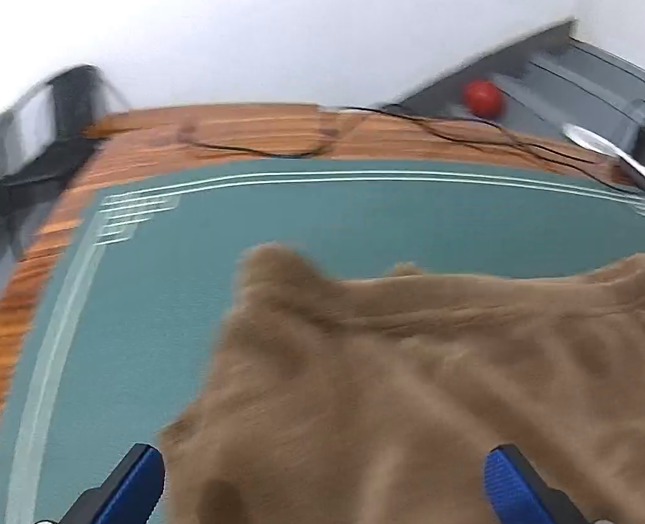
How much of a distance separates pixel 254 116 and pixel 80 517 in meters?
0.522

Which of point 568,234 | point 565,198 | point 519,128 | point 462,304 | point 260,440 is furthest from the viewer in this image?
point 519,128

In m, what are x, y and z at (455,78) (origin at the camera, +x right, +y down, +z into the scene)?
(0.635, -0.928, 1.690)

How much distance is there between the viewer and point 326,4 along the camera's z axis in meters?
1.414

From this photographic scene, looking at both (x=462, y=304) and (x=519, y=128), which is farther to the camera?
(x=519, y=128)

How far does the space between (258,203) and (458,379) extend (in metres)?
0.223

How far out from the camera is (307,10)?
4.671 ft

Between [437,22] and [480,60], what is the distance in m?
0.295

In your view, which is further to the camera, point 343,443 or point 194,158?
point 194,158

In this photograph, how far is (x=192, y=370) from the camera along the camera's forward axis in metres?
0.202

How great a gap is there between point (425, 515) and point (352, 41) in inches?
70.78

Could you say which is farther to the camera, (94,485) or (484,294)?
(484,294)

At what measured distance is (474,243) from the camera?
29.6 centimetres

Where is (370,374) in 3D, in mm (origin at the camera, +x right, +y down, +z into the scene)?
(23, 52, 174)

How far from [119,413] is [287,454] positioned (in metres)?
0.104

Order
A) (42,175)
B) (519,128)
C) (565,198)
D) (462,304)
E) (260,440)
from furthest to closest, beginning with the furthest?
1. (519,128)
2. (42,175)
3. (565,198)
4. (462,304)
5. (260,440)

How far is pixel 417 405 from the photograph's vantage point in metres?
0.161

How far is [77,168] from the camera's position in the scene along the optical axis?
1295mm

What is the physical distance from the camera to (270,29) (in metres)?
1.456

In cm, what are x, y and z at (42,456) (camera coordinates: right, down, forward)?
(-15.7, 9.8, 15.3)

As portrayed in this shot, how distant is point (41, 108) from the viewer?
141.7 cm

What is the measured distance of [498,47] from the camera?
62.65 inches

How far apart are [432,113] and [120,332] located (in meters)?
1.891
